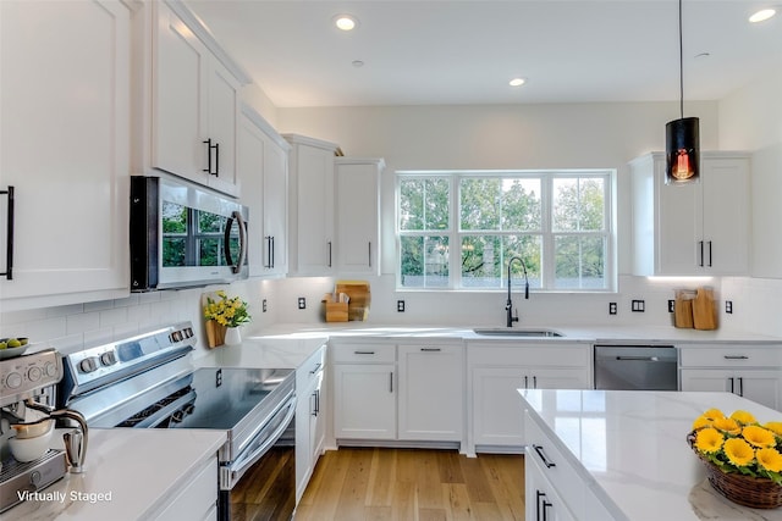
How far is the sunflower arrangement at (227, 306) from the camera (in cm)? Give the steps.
Opposite edges: (203, 308), (248, 308)
True size ≈ 28.0 cm
Apparent size = 248 - 203 = 45 px
Focal length ≈ 390 px
Distance = focal length × true size / apparent size = 390 × 28.0 / 45 = 242.7 cm
